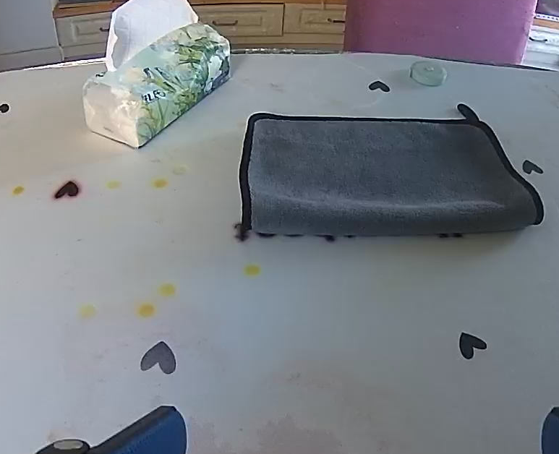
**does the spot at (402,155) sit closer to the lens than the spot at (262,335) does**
no

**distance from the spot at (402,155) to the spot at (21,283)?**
Best guess: 40.5 centimeters.

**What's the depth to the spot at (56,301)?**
Its depth is about 43.8 centimeters.

